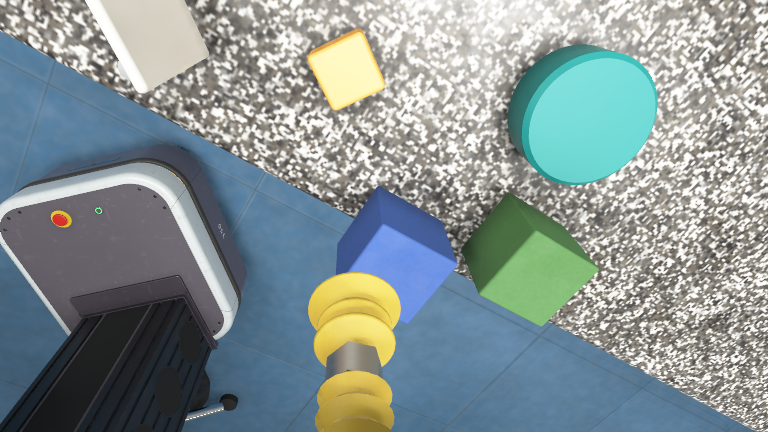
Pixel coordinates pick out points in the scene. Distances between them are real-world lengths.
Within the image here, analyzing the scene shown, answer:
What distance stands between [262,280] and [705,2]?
1400mm

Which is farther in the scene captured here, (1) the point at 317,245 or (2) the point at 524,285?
(1) the point at 317,245

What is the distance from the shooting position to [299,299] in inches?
62.94

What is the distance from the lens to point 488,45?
1.426 feet

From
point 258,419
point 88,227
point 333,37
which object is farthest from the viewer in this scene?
point 258,419

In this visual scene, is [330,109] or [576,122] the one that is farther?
[330,109]

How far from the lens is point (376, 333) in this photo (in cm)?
10.7

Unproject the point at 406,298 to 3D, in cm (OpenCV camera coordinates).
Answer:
(2.3, 8.4, 46.0)

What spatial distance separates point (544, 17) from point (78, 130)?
4.324 ft

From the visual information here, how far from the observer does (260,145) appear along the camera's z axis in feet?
1.533

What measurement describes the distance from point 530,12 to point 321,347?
414 millimetres

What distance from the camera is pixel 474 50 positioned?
43.6 centimetres

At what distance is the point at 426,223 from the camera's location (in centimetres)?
48.5

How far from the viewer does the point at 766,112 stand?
48.5 cm

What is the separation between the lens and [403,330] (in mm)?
1698

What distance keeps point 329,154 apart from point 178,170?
0.859 metres

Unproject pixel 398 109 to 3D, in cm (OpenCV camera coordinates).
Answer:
(1.5, -10.8, 45.9)

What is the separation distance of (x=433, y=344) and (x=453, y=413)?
41.9cm

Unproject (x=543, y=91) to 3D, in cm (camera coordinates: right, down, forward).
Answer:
(14.5, -11.3, 40.9)

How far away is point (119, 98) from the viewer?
4.053ft

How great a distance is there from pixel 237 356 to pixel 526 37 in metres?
1.611

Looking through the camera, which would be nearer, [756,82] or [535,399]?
[756,82]

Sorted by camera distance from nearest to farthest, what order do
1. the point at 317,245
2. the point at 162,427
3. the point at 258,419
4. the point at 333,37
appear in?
the point at 333,37, the point at 162,427, the point at 317,245, the point at 258,419
